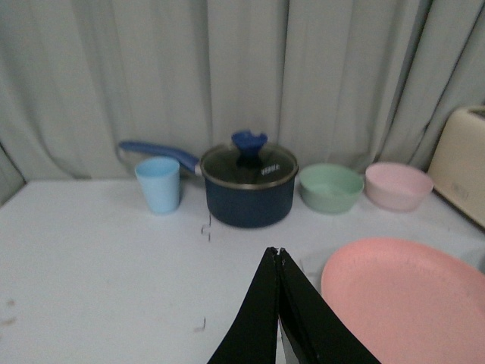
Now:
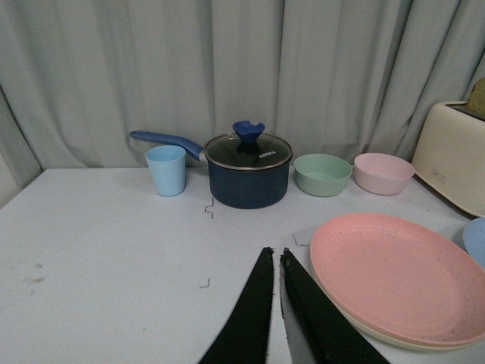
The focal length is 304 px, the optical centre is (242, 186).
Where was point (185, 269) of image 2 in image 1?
[178, 306]
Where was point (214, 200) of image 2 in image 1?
[211, 218]
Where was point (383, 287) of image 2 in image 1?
[405, 331]
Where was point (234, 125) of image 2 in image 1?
[233, 136]
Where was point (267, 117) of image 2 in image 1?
[269, 123]
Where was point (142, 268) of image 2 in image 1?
[128, 304]
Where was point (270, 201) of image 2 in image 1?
[273, 219]
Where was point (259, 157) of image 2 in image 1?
[261, 172]
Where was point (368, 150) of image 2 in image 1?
[380, 159]
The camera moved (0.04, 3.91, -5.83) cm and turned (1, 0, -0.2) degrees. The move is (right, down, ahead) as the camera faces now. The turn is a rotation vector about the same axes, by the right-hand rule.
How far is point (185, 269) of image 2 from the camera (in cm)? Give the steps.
Match in image 1: (178, 306)
Lens distortion: small
With the camera's turn undone = (178, 306) rotated by (-1, 0, 0.2) degrees = (177, 312)
Disparity in y = 312 - 269 = 43 px
Pixels from centre = 312 - 186 = 126 px
Depth = (focal length * move down - pixels from centre * move ahead) / disparity = (304 * 3.91 - 126 * (-5.83)) / 43 = (1188.64 - (-734.58)) / 43 = 1923.22 / 43 = 44.7 cm
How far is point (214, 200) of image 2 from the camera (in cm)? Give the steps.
Match in image 1: (211, 218)
Lens distortion: small
With the camera's turn undone = (211, 218) rotated by (-1, 0, 0.2) degrees = (211, 223)
Disparity in y = 223 - 200 = 23 px
Pixels from centre = 223 - 186 = 37 px
Depth = (focal length * move down - pixels from centre * move ahead) / disparity = (304 * 3.91 - 37 * (-5.83)) / 23 = (1188.64 - (-215.71)) / 23 = 1404.35 / 23 = 61.1 cm
